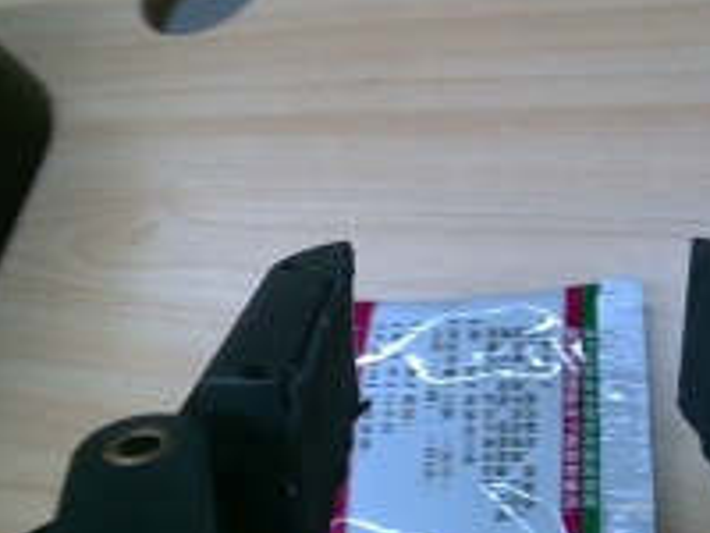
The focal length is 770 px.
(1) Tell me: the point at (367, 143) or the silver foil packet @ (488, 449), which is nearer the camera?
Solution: silver foil packet @ (488, 449)
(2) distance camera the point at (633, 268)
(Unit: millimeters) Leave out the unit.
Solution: 168
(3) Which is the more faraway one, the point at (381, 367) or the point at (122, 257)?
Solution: point at (122, 257)
